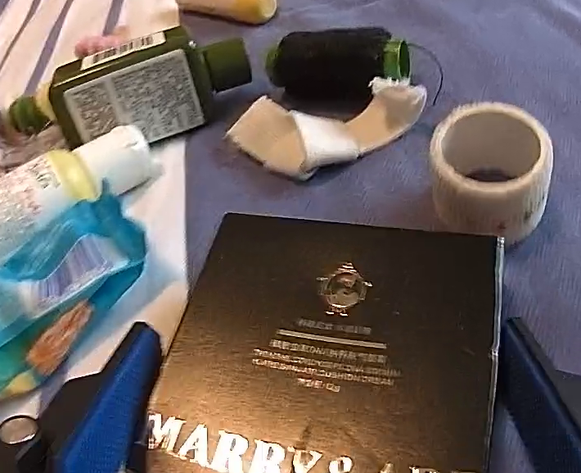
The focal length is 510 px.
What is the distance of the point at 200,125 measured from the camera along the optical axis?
205 millimetres

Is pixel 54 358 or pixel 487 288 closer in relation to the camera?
pixel 487 288

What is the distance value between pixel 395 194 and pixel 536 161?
0.154ft

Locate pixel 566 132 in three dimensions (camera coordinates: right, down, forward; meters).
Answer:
(0.096, -0.035, 0.154)

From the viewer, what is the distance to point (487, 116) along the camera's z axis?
0.431 ft

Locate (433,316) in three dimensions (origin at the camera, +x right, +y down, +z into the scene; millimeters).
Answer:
(31, 18, 105)

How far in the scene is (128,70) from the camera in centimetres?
18.2

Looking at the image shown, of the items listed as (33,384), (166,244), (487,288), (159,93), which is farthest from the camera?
(159,93)

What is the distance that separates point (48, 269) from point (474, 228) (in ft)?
0.41

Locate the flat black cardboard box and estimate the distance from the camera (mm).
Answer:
[324,365], 103 mm

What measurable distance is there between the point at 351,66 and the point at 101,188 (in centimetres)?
9.9

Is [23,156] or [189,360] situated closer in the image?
[189,360]

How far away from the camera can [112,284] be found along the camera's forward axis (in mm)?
141

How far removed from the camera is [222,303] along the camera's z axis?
0.381 ft

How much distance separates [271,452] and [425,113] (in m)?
0.13

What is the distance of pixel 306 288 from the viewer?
11.5 centimetres

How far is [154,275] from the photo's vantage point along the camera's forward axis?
0.15 m

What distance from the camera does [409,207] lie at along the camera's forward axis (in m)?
0.15
